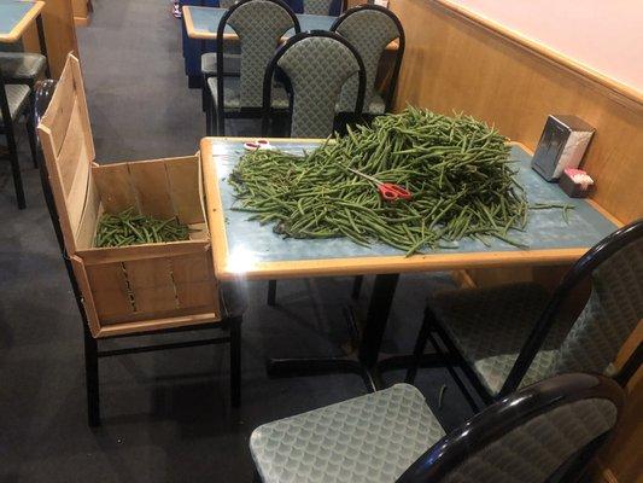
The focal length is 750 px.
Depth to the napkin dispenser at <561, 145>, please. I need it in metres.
approximately 2.20 m
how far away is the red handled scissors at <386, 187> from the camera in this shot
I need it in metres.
approximately 1.96 m
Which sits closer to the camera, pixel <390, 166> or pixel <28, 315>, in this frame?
pixel <390, 166>
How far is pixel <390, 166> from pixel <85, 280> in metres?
approximately 0.85 m
